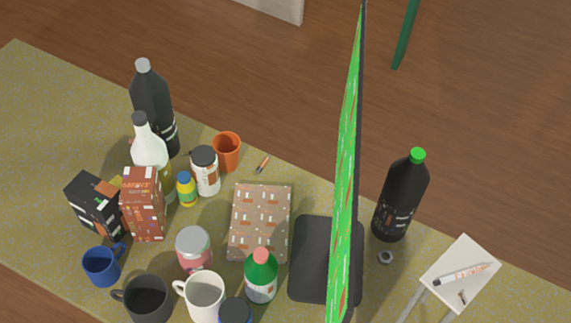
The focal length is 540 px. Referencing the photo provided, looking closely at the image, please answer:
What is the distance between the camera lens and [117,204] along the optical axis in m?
1.19

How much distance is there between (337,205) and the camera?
1.04 m

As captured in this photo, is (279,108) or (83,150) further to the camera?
(279,108)

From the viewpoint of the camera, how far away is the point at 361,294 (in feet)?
3.96

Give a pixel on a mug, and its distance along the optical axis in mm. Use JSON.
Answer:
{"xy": [101, 262], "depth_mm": 1237}

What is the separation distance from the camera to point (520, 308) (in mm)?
1210

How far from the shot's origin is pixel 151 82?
1197mm

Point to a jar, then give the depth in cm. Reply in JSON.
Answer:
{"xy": [235, 321], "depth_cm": 105.1}

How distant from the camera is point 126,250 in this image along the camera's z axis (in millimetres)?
1260

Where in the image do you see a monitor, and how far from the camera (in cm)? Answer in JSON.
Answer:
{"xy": [318, 227], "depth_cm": 129.9}

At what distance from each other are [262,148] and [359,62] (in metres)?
1.65

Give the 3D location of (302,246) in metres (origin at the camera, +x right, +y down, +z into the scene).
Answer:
(0.040, 0.200, 1.269)

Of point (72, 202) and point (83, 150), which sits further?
point (83, 150)

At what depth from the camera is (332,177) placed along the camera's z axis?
2470mm

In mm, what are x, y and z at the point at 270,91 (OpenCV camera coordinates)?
(-77, -358, 2755)

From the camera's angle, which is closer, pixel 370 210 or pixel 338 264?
pixel 338 264

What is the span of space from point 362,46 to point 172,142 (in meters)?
0.62

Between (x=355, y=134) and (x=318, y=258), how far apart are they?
49.8cm

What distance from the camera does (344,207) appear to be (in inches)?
34.83

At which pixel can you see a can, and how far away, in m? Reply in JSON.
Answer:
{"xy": [193, 249], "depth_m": 1.148}

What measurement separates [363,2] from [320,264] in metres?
0.59
